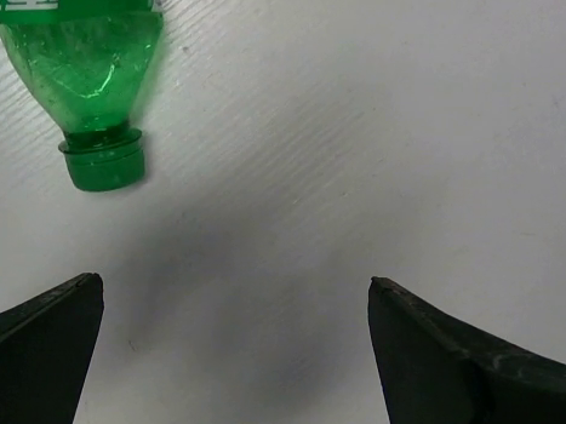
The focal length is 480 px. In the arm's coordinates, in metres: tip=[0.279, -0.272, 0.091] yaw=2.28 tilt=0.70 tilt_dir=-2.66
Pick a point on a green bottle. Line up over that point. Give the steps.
Green bottle: pixel (69, 3)
Where the gripper would land: (210, 235)
Offset right in the picture ~ -0.046 m
Offset up in the picture ~ 0.085 m
Picture right, in the arm's axes = (cos(yaw), sin(yaw)) = (cos(2.28), sin(2.28)) = (-0.651, 0.759)
Picture up, in the arm's axes = (-sin(yaw), cos(yaw)) = (-0.759, -0.651)
Move = offset right * picture right + offset up * picture up = -0.046 * (-0.651, 0.759) + 0.085 * (-0.759, -0.651) = (-0.035, -0.090) m
Target = tip + move = (0.279, -0.272) + (-0.035, -0.090) = (0.244, -0.362) m
Distance to move = sqrt((-0.035)**2 + (-0.090)**2) = 0.097 m
Lined up to begin with (within 0.02 m)? 0.097 >= 0.02, so no
